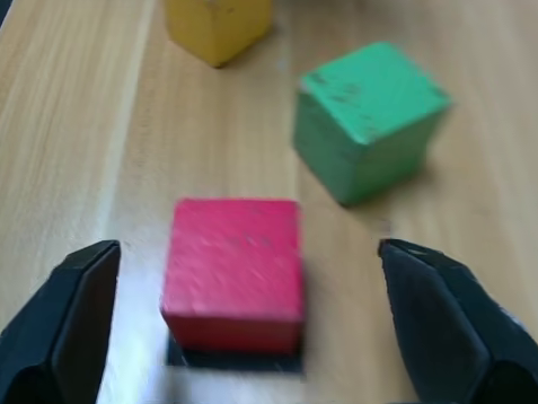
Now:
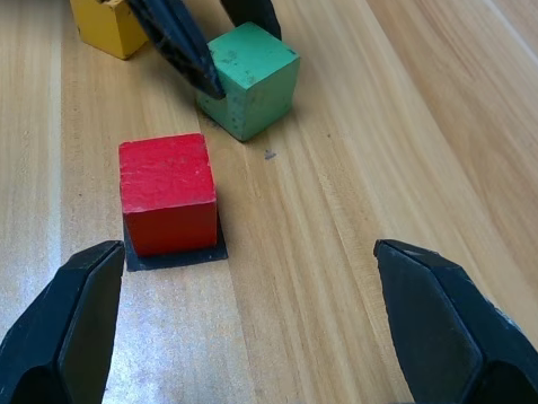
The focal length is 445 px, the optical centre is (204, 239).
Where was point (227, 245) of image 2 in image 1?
[305, 356]
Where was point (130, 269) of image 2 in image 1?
[168, 362]
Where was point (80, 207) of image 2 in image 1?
[124, 260]
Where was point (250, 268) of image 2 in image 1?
[334, 399]
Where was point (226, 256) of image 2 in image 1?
[301, 373]
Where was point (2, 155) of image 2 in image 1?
[49, 175]
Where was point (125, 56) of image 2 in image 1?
[218, 64]
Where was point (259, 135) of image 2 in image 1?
[376, 197]
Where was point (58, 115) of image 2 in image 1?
[123, 132]
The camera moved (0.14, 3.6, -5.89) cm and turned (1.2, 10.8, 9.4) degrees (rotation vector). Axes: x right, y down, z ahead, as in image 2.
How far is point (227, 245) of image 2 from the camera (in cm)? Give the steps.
Match in image 1: (305, 356)
Lens distortion: small
Corrected for the turn = (305, 356) rotated by (-1.2, -10.8, -9.4) degrees = (238, 352)
Disparity in y = 352 - 245 = 107 px
Pixels from centre = 352 - 239 = 113 px
Depth = (focal length * move down - pixels from centre * move ahead) / disparity = (445 * 3.6 - 113 * (-5.89)) / 107 = (1602 - (-665.57)) / 107 = 2267.57 / 107 = 21.2 cm
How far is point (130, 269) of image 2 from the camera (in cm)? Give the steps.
Match in image 1: (168, 362)
Lens distortion: small
Corrected for the turn = (168, 362) rotated by (-1.2, -10.8, -9.4) degrees = (104, 387)
Disparity in y = 387 - 269 = 118 px
Pixels from centre = 387 - 239 = 148 px
Depth = (focal length * move down - pixels from centre * move ahead) / disparity = (445 * 3.6 - 148 * (-5.89)) / 118 = (1602 - (-871.72)) / 118 = 2473.72 / 118 = 21.0 cm
